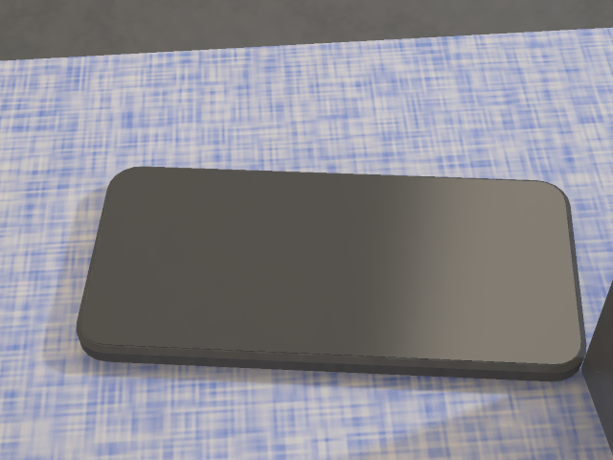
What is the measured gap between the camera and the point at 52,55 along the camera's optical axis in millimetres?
1335

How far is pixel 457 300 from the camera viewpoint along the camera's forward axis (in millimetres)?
329

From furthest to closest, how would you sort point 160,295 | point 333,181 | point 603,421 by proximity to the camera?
point 333,181 → point 160,295 → point 603,421

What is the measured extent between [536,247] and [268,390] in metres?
0.096

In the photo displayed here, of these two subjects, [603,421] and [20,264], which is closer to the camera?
[603,421]

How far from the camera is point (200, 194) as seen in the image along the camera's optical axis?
357 mm

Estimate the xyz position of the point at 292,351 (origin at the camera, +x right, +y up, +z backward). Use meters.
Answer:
(-0.004, -0.036, -0.319)

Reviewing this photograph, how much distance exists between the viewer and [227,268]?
33.8cm

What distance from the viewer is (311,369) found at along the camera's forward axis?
12.66 inches

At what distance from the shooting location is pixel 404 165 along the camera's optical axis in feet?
1.227

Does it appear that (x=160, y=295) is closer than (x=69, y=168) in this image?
Yes

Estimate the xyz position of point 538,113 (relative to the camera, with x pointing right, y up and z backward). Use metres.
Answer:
(0.084, 0.042, -0.388)

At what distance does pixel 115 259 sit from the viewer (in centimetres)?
34.1

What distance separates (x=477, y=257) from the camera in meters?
0.339

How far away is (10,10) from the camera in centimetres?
138.8

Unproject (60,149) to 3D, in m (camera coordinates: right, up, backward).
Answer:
(-0.087, 0.028, -0.381)

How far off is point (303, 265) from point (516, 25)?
108.5 cm

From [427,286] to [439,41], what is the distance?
0.121 m

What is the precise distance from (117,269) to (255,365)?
0.055m

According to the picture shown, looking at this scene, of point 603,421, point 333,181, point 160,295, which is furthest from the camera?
point 333,181

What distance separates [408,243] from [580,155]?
0.254 ft

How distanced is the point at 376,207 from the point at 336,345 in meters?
0.055
